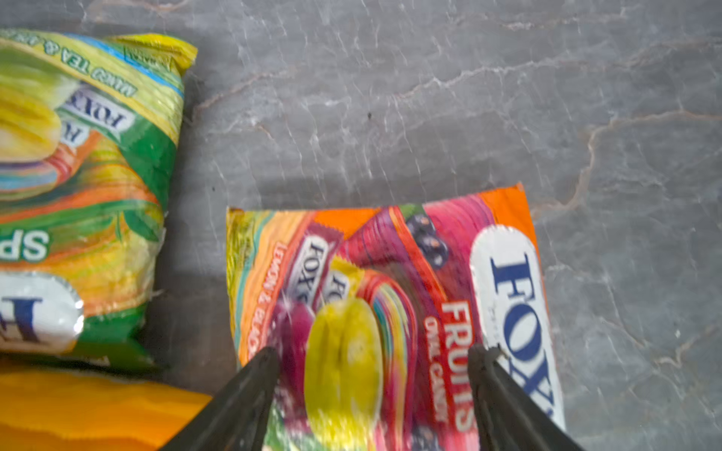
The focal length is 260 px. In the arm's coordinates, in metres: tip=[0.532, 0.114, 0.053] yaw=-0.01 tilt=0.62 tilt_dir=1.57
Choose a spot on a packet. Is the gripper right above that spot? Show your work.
Packet: at (372, 292)
Going straight down, the gripper lands at: (367, 360)
Offset right in the picture: about 0.002 m
Offset up in the picture: about 0.023 m
Picture right, in the arm's axes = (cos(yaw), sin(yaw)) = (cos(-0.01), sin(-0.01)) = (1.000, -0.010)
Picture up, in the arm's axes = (-sin(yaw), cos(yaw)) = (0.010, 1.000)
Move = offset right * picture right + offset up * picture up = 0.002 * (1.000, -0.010) + 0.023 * (0.010, 1.000) = (0.002, 0.023) m
Goal = tip + move = (0.532, 0.114) + (0.002, 0.023) = (0.534, 0.137) m
Distance to move = sqrt(0.002^2 + 0.023^2) = 0.023 m
Lined up (within 0.02 m)? 0.023 >= 0.02, so no
